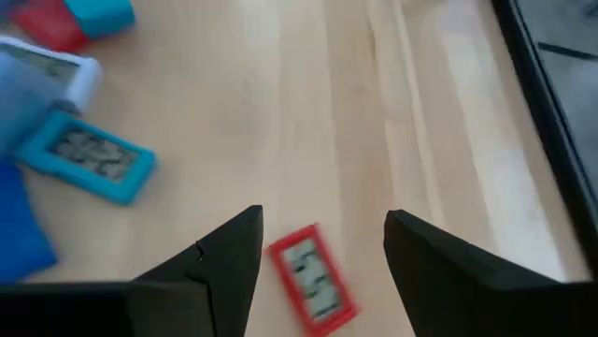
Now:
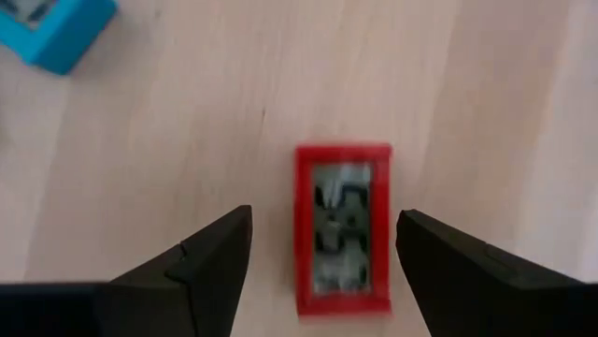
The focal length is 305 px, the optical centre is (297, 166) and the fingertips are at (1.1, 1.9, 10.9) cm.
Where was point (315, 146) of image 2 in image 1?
[281, 239]
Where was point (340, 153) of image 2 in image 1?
[294, 237]
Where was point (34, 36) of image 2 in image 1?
[120, 186]
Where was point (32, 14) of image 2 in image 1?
[116, 175]
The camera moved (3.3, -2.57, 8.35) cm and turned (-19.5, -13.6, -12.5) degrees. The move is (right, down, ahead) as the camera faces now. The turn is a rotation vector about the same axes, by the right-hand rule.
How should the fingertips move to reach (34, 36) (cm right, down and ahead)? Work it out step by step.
Match in image 1: (120, 186)
Lens distortion: small
Without the rotation = (120, 186) rotated by (19.5, 13.6, 12.5) degrees = (211, 54)
Shift in x = 211 − 34 = 177 px
Pixels from centre = 211 − 297 = -86 px
Depth = (focal length × move right − pixels from centre × move ahead) ÷ shift = (305 × 3.3 − (-86) × 8.35) ÷ 177 = (1006.5 − (-718.1)) ÷ 177 = 1724.6 ÷ 177 = 9.7 cm
Right of the camera = (x − centre x) × depth ÷ focal length = (34 − 297) × 9.7 ÷ 305 = -8.4 cm
Down from the camera = (y − centre y) × depth ÷ focal length = (36 − 166) × 9.7 ÷ 305 = -4.1 cm
From the fingertips = (right, down, depth) − fingertips = (-8.4, -4.1, 9.7) − (1.1, 1.9, 10.9) = (-9.5, -6.0, -1.2) cm
Between the fingers? no
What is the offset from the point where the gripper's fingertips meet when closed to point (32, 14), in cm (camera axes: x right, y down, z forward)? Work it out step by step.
Match in image 1: (116, 175)
Lens distortion: small
Without the rotation = (116, 175) rotated by (19.5, 13.6, 12.5) degrees = (208, 42)
Shift in x = 208 − 32 = 176 px
Pixels from centre = 208 − 297 = -89 px
Depth = (focal length × move right − pixels from centre × move ahead) ÷ shift = (305 × 3.3 − (-89) × 8.35) ÷ 176 = (1006.5 − (-743.15)) ÷ 176 = 1749.65 ÷ 176 = 9.9 cm
Right of the camera = (x − centre x) × depth ÷ focal length = (32 − 297) × 9.9 ÷ 305 = -8.6 cm
Down from the camera = (y − centre y) × depth ÷ focal length = (14 − 166) × 9.9 ÷ 305 = -4.9 cm
From the fingertips = (right, down, depth) − fingertips = (-8.6, -4.9, 9.9) − (1.1, 1.9, 10.9) = (-9.7, -6.8, -1.0) cm
Between the fingers? no
